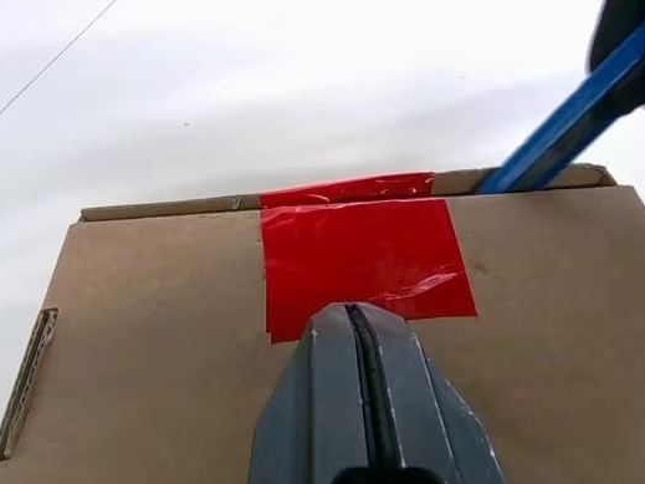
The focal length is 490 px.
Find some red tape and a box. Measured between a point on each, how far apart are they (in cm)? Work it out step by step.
Red tape: at (388, 254), depth ~ 12.1 cm
Box: at (582, 363), depth ~ 10.3 cm
Offset in the image plane ~ 4.6 cm
Depth offset = 12.1 - 10.3 = 1.8 cm
Distance = sqrt(offset in the image plane**2 + depth offset**2) = sqrt(4.6**2 + 1.8**2) = 4.9 cm
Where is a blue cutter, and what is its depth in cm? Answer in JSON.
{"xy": [579, 121], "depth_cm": 12.9}
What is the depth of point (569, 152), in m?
0.132
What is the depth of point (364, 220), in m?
0.128
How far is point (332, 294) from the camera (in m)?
0.114
